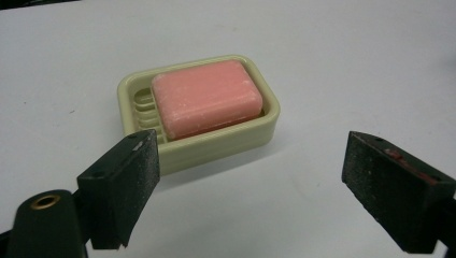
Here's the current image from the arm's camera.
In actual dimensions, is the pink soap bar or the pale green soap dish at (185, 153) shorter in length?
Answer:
The pink soap bar
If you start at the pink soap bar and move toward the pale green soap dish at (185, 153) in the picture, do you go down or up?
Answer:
Down
